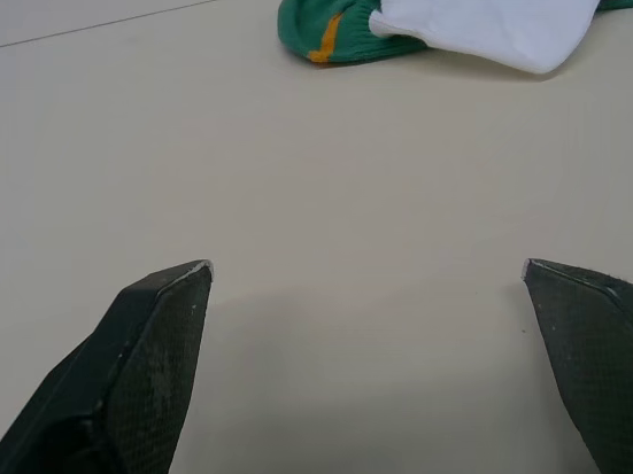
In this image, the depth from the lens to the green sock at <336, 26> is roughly 19.9 cm.
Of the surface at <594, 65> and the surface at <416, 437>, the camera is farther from the surface at <594, 65>.
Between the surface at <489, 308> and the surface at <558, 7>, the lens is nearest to the surface at <489, 308>.
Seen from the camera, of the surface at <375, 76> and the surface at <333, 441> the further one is the surface at <375, 76>.
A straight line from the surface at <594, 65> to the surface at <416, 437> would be 16.1 cm long.
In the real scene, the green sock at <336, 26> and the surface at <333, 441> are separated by 17.0 cm, point to point.
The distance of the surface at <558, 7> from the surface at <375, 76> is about 7.5 cm.
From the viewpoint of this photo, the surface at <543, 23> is 17.0 cm away.
